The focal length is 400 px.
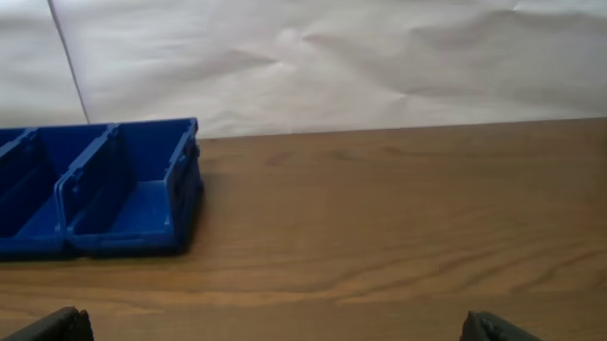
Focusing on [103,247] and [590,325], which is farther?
[103,247]

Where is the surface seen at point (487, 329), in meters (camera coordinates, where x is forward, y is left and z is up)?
(0.088, -0.040, -0.035)

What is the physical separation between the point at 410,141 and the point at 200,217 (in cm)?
32.2

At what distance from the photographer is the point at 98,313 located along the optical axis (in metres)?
0.313

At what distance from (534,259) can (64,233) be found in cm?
41.9

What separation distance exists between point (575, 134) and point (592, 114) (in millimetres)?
71

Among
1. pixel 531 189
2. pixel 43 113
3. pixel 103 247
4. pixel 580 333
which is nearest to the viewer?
pixel 580 333

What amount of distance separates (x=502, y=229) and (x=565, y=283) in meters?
0.077

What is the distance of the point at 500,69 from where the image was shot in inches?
23.28

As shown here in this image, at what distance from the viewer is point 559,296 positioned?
0.324 metres

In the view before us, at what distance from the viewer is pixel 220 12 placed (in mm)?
534

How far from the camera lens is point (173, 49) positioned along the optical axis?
1.809 feet

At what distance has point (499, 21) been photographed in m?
0.557

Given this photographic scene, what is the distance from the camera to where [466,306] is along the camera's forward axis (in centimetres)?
31.6

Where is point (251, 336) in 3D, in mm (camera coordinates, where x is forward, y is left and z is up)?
(292, 39, -124)

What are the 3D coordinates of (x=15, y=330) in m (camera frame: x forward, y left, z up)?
(0.298, 0.229, -0.127)

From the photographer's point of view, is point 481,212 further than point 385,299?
Yes

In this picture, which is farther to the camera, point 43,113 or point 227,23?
point 43,113

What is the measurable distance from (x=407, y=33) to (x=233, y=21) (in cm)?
23.5

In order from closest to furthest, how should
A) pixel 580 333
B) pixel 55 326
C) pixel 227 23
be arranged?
pixel 55 326 → pixel 580 333 → pixel 227 23

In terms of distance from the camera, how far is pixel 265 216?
0.431m

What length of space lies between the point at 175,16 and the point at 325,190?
12.00 inches

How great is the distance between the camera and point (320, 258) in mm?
370
